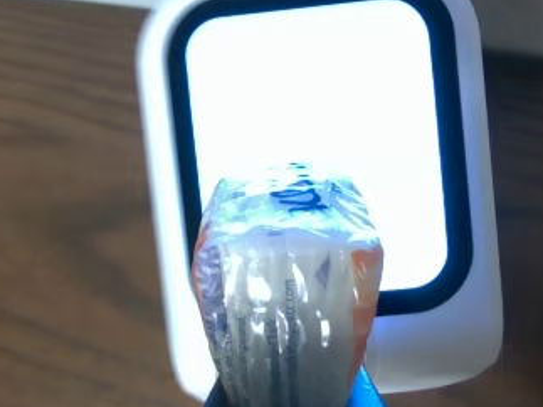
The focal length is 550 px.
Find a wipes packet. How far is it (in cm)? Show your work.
Position in the image: (288, 253)
Opposite edges: (205, 331), (363, 352)
Size in pixels = √((363 - 205)² + (352 - 331)²) = 159 px
Actual size ≈ 2.1 cm
Distance = focal length × actual size / size in pixels = 550 × 2.1 / 159 = 7.3 cm
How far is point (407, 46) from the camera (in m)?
0.14
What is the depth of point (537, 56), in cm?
23.0
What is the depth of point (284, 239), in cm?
7.0
